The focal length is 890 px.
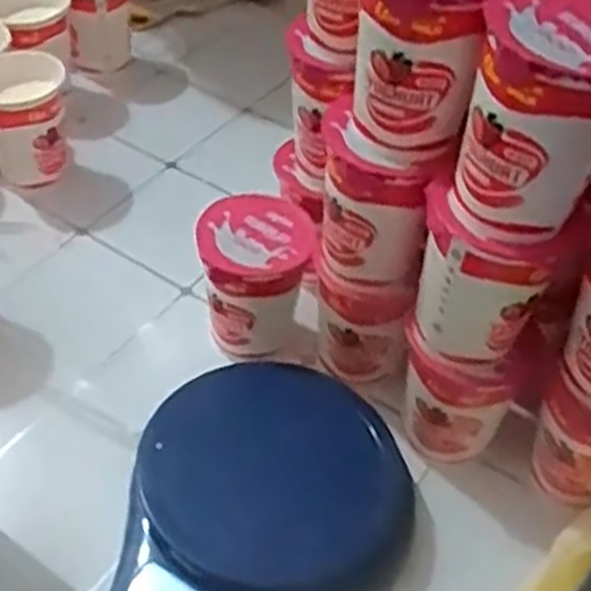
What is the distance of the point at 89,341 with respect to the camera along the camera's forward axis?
575 mm

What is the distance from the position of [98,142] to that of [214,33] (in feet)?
0.63

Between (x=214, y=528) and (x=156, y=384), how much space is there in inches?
5.06

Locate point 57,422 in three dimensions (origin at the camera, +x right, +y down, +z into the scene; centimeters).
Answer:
(-14.2, 7.6, 52.5)

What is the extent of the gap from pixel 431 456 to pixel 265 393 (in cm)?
10.7

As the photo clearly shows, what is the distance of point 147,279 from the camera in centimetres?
60.5

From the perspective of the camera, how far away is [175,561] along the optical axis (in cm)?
44.6

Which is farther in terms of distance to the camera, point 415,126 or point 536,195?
point 415,126

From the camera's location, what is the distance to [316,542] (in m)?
0.45

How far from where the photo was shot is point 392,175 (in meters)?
0.42

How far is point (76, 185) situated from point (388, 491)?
0.35 meters

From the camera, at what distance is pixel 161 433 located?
0.48m

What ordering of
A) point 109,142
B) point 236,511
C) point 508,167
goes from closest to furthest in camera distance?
point 508,167 → point 236,511 → point 109,142

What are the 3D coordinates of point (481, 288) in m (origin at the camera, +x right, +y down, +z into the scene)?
(0.084, -0.003, 0.411)

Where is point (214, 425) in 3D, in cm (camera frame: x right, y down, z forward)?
(-4.4, 7.0, 48.2)

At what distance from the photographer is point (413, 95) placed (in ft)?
1.31

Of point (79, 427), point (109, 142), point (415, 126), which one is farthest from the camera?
point (109, 142)

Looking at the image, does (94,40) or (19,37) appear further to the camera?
(94,40)

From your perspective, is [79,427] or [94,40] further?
[94,40]

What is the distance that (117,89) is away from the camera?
78.8 cm

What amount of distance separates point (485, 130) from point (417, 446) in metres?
0.22

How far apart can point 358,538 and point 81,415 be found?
185 millimetres

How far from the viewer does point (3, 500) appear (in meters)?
0.49
